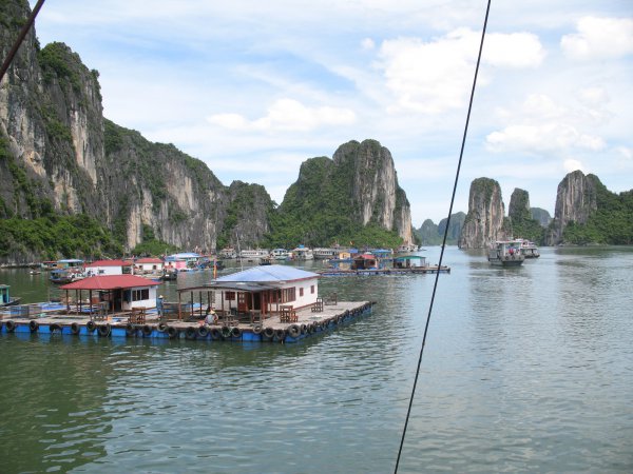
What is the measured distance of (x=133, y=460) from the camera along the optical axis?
16.4m

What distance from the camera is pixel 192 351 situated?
30516 mm

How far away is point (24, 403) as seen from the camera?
21.5 meters

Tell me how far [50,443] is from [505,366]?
18.6 metres

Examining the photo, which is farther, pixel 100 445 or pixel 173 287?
pixel 173 287

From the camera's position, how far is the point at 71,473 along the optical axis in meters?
15.6

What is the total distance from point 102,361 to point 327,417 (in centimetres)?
1380

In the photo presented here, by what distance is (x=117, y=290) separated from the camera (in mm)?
39094

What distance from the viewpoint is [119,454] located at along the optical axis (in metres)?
16.8

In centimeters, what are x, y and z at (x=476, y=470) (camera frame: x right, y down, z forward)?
(409, 598, 1551)

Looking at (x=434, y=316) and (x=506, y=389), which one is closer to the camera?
(x=506, y=389)

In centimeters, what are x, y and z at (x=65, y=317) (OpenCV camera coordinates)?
(-1572, 506, 3800)

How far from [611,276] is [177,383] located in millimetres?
69088

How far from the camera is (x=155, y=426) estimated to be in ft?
62.4

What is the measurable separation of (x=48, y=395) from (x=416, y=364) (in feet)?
49.4

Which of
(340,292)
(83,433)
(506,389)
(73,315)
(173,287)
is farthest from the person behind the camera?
(173,287)

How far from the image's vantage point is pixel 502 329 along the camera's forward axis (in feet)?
122

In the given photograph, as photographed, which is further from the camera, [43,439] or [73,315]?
[73,315]

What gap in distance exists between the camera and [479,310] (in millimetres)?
46500

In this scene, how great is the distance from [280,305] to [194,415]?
690 inches

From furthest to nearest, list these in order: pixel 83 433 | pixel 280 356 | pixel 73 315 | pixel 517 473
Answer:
pixel 73 315
pixel 280 356
pixel 83 433
pixel 517 473

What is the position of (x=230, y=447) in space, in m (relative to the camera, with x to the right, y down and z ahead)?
(-2.44, 5.96, 17.16)

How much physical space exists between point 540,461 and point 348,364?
12029 millimetres
